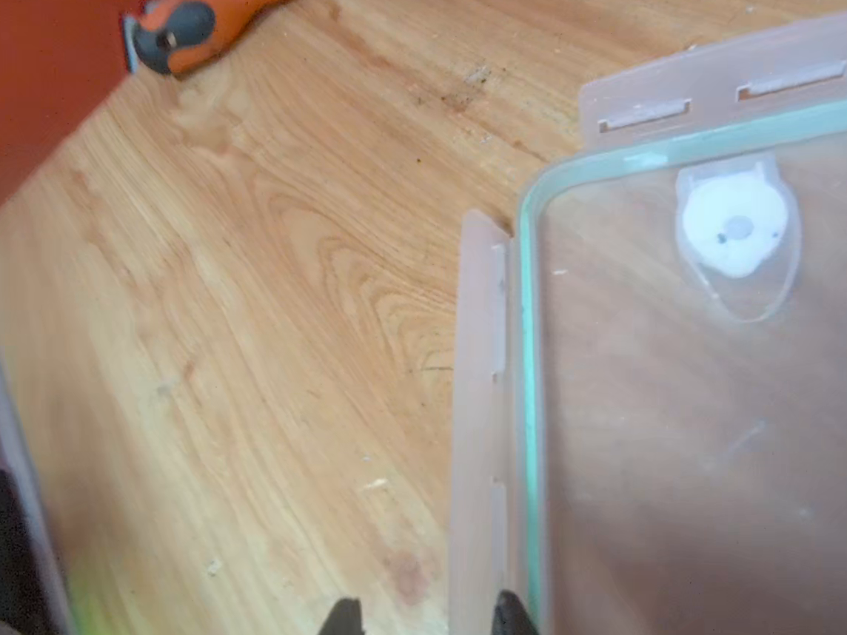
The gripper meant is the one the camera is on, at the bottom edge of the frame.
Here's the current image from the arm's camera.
Q1. How far off is the lid at x=810, y=445 from the fingertips in each gripper direction, in inches? Leave out the unit. Count right and down and forward as positive.
A1. [+4.1, -0.1, +1.9]

